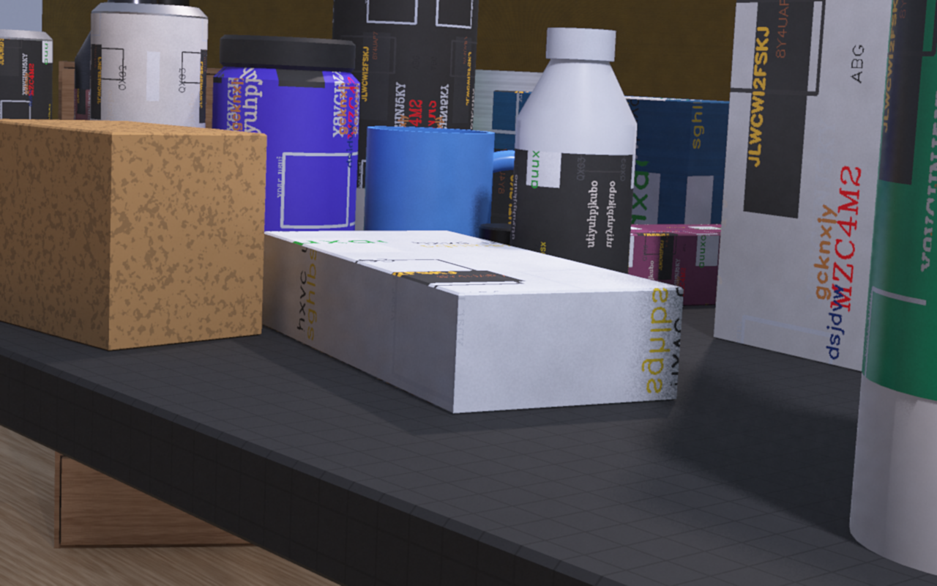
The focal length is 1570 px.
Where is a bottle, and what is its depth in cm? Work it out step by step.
Location: (575, 156)
Edge pixels: (515, 146), (634, 153)
Span in the image = √((634 - 515)² + (153 - 146)²) = 119 px
Physical span ≈ 5.2 cm
Depth = focal length × physical span / span in the image = 1570 × 5.2 / 119 = 68.6 cm
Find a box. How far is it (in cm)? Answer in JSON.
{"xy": [131, 231], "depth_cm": 58.7}
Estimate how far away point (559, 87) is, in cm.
67.3
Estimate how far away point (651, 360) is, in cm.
53.7
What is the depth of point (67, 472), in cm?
239.7
